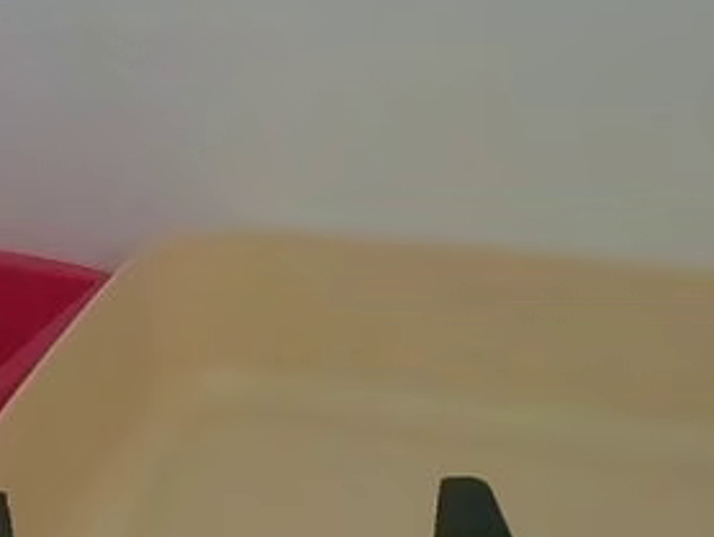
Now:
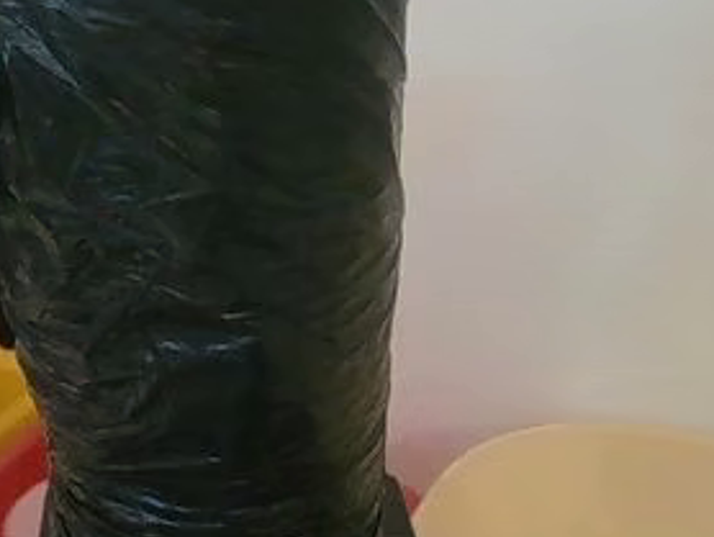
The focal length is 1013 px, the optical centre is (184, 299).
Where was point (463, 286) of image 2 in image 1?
[149, 117]
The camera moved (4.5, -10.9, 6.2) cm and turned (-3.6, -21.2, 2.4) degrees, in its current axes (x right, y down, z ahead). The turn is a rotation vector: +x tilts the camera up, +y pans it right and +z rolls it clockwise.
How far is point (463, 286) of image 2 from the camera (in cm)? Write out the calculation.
Match in image 1: (149, 117)
Lens distortion: small
Without the rotation = (149, 117) rotated by (3.6, 21.2, -2.4) degrees = (530, 31)
Shift in y = 31 - 286 = -255 px
Pixels from centre = 31 - 299 = -268 px
Depth = (focal length · move down - pixels from centre · move ahead) / shift = (1013 · (-10.9) - (-268) · 6.2) / (-255) = (-11041.7 - (-1661.6)) / (-255) = -9380.1 / (-255) = 36.8 cm
